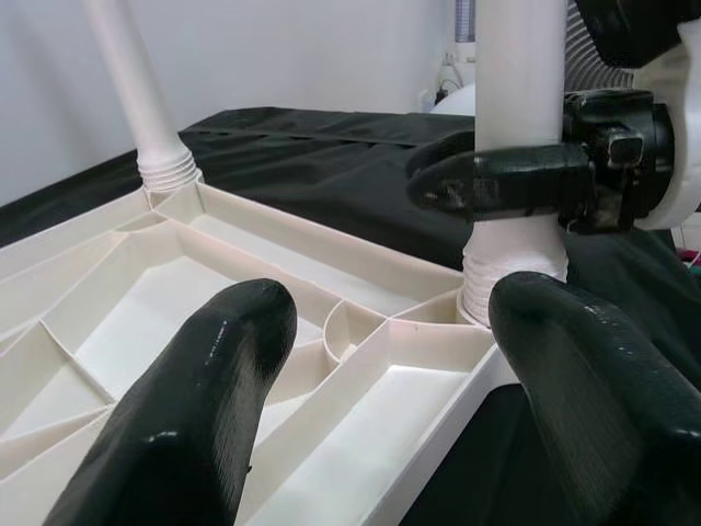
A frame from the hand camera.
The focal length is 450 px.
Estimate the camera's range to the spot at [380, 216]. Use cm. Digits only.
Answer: 36.9
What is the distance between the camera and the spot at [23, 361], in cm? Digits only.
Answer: 24.4
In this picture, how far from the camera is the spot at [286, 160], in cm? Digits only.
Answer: 51.0
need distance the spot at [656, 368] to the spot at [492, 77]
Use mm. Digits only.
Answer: 159
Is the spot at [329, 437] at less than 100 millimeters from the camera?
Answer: no
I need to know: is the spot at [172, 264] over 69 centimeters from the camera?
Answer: no
